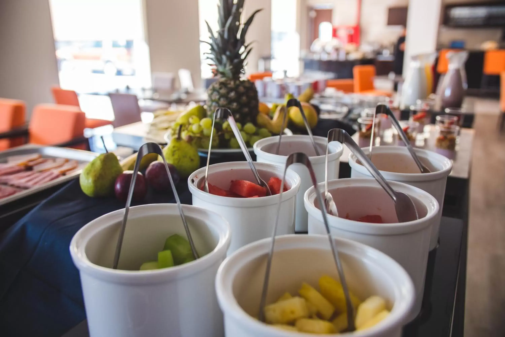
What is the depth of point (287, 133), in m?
0.957
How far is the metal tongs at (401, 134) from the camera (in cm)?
65.3
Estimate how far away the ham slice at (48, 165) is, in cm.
118.4
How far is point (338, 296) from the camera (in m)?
0.366
